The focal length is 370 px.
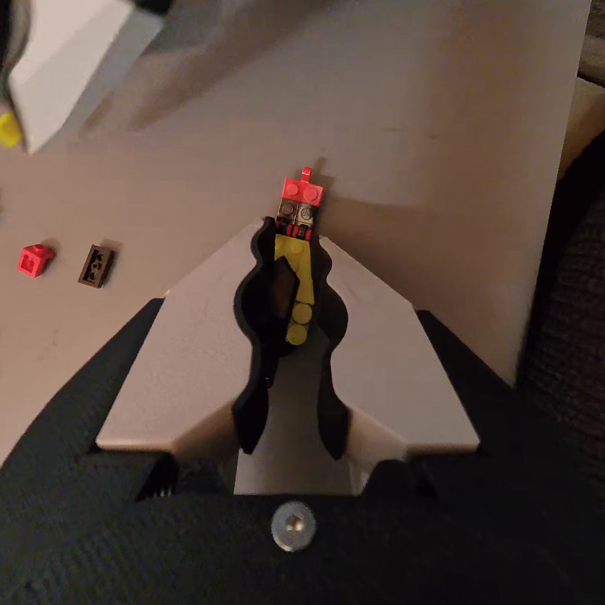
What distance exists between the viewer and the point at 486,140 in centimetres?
16.7

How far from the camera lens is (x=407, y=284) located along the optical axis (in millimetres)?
163

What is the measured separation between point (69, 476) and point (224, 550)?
0.096ft

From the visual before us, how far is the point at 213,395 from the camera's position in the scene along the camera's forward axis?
74mm

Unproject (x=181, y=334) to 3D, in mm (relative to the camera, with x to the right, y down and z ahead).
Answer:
(-28, 7, 87)

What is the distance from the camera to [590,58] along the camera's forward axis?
936 mm

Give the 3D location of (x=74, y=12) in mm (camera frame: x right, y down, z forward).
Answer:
(-55, -70, 84)

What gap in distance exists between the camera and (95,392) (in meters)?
0.07

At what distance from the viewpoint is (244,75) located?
0.16 meters

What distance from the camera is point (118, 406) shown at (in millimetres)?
72

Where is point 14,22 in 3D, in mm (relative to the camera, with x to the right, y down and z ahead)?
(-87, -85, 105)

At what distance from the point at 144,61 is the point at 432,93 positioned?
5.12 inches

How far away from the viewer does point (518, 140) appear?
0.17m

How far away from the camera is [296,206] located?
0.496 feet
